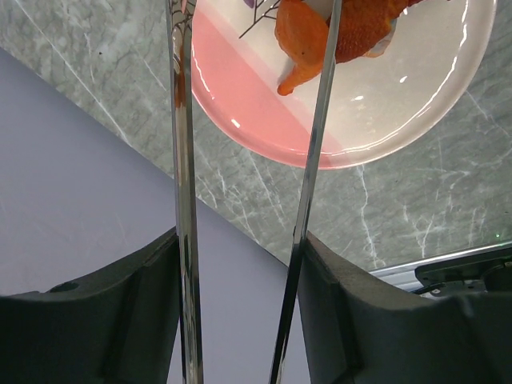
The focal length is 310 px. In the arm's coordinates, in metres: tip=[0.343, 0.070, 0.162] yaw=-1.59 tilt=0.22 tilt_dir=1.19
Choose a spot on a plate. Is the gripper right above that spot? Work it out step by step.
Plate: at (390, 96)
Going straight down, the gripper lands at: (284, 94)
Error right in the image ≈ 0.079 m
Error up in the image ≈ 0.000 m
Image right, in the arm's axes = (cos(yaw), sin(yaw)) = (cos(-1.59), sin(-1.59)) = (-0.019, -1.000)
Image up, in the arm's axes = (-sin(yaw), cos(yaw)) = (1.000, -0.019)
Move = error right · image right + error up · image up = 0.079 · (-0.019, -1.000) + 0.000 · (1.000, -0.019) = (-0.002, -0.079) m
Goal = tip + move = (0.343, 0.070) + (-0.002, -0.079) = (0.341, -0.009) m
Distance to move = √((-0.002)² + (-0.079)²) = 0.079 m
Lined up (within 0.02 m)? 0.079 ≥ 0.02, so no
